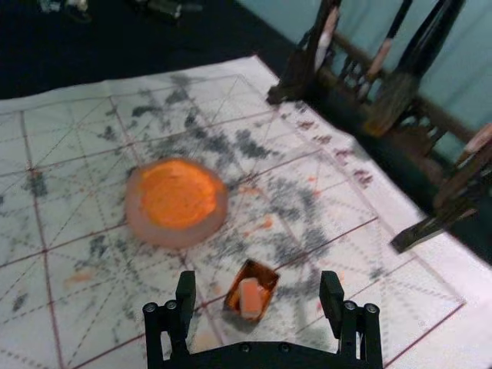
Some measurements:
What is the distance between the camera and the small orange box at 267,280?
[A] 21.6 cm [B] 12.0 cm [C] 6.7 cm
A
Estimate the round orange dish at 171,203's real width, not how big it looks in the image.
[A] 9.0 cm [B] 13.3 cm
A
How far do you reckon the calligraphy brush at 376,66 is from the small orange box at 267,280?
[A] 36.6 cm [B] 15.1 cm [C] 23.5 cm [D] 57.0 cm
C
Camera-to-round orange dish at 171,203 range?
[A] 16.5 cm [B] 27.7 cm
B
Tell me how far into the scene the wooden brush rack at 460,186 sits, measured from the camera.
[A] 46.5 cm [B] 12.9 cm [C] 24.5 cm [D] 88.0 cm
C
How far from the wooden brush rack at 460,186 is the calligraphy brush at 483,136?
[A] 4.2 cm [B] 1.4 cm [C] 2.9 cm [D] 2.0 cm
A
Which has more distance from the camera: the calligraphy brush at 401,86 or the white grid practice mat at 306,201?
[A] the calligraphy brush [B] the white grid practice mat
B
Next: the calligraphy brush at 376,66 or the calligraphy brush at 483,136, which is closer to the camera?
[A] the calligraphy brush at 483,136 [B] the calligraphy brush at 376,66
A
